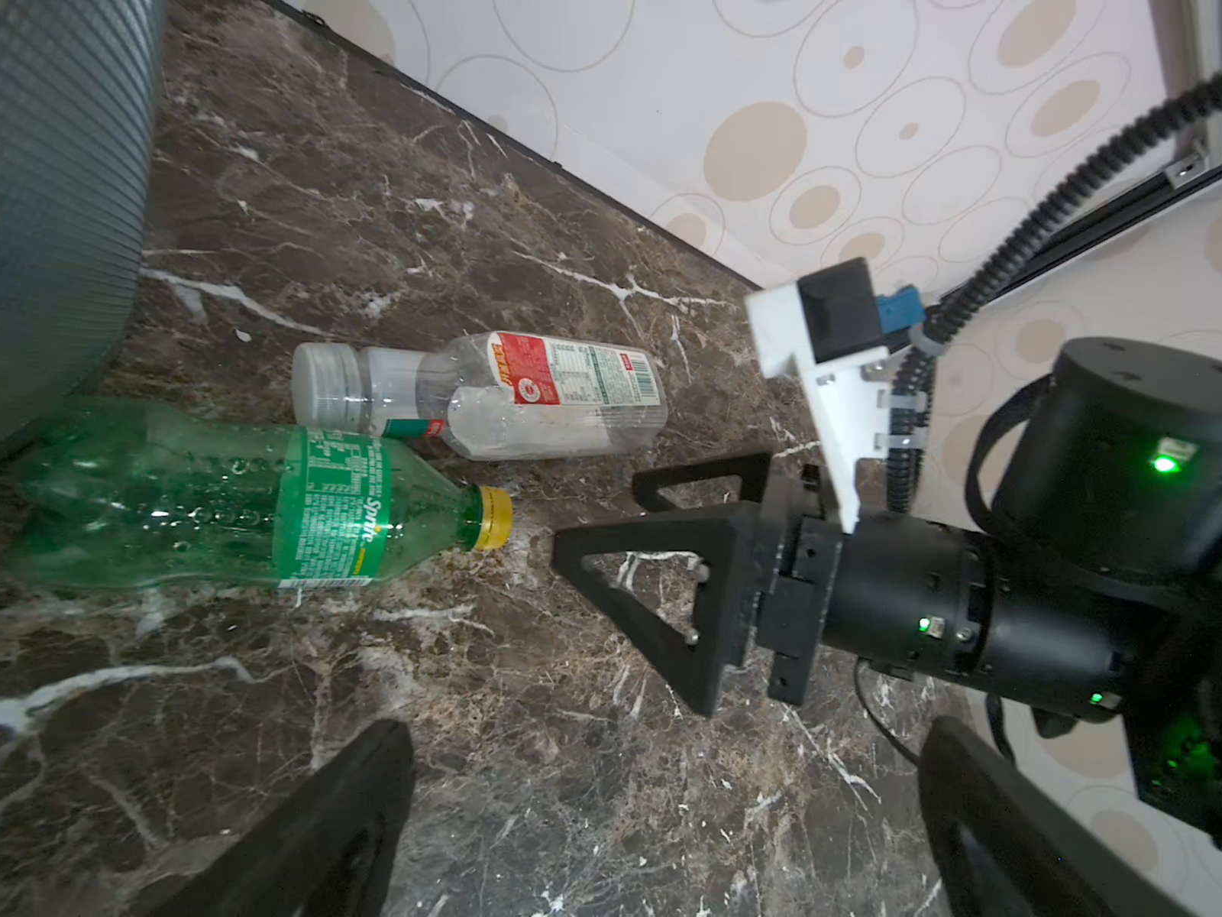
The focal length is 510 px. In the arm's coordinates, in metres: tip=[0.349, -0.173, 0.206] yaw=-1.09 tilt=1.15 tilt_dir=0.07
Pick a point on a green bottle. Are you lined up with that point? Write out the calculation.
Green bottle: at (198, 495)
Where the gripper would land, going straight down: (359, 764)
Offset right in the picture ≈ -0.084 m
Offset up in the picture ≈ 0.072 m
Picture right, in the arm's axes = (cos(yaw), sin(yaw)) = (cos(-1.09), sin(-1.09)) = (0.462, -0.887)
Picture up, in the arm's axes = (-sin(yaw), cos(yaw)) = (0.887, 0.462)
Move = offset right · picture right + offset up · picture up = -0.084 · (0.462, -0.887) + 0.072 · (0.887, 0.462) = (0.025, 0.108) m
New position = tip + move = (0.349, -0.173) + (0.025, 0.108) = (0.374, -0.065) m
Distance to move = √(0.025² + 0.108²) = 0.111 m
Lined up (within 0.02 m)? 0.111 ≥ 0.02, so no
